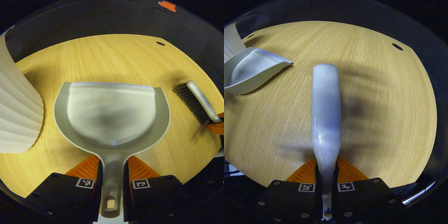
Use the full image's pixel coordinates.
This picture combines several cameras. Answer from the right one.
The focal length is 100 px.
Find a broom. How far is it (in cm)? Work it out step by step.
Pixel: (325, 108)
Edges: (311, 142), (340, 142)
Size in the image = 340 - 311 = 29 px
True size: about 3.5 cm
Depth = focal length * true size / size in the image = 100 * 3.5 / 29 = 12.1 cm
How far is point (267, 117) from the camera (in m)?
0.16
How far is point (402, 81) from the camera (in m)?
0.17
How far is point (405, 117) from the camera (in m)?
0.15
